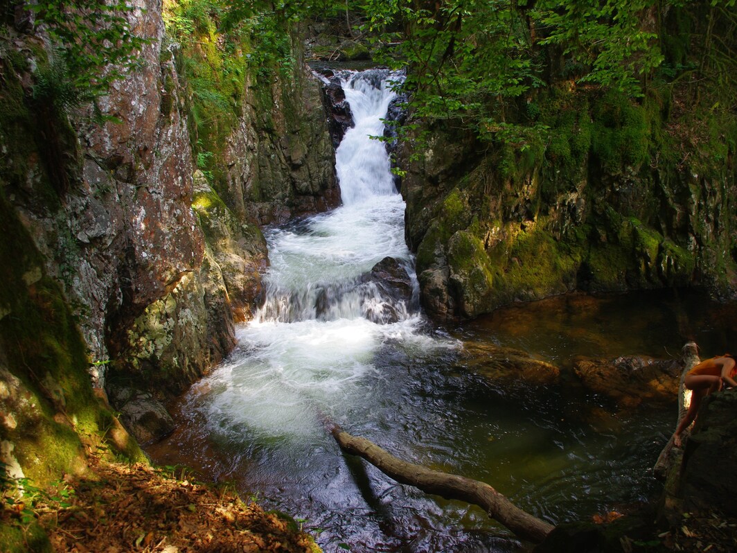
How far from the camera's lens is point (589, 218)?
12054mm

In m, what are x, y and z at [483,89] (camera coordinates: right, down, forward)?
(2.52, -4.11, 9.30)

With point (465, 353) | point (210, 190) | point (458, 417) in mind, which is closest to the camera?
point (458, 417)

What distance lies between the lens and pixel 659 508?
3307 mm

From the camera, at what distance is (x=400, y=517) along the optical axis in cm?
505

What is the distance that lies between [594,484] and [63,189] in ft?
23.4

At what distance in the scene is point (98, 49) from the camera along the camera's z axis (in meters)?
4.02

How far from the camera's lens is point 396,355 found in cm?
909

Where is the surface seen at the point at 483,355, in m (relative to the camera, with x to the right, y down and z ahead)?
(2.38, 1.61, 8.72)

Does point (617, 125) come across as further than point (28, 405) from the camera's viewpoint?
Yes

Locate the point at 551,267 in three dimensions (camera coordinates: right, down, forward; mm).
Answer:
(5107, -243, 11751)

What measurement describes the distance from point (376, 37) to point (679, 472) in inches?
220

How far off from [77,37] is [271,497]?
18.5 feet

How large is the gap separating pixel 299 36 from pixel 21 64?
14324mm

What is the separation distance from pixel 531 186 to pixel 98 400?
10972mm

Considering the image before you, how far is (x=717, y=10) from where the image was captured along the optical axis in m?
12.3

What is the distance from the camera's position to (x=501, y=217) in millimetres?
11434

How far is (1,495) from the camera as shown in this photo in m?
2.21

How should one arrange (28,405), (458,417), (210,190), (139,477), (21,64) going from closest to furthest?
(28,405) < (139,477) < (21,64) < (458,417) < (210,190)

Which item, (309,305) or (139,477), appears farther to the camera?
(309,305)

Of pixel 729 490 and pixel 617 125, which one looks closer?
pixel 729 490

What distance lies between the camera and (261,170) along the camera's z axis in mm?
15108

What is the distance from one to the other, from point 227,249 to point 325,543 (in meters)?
7.88
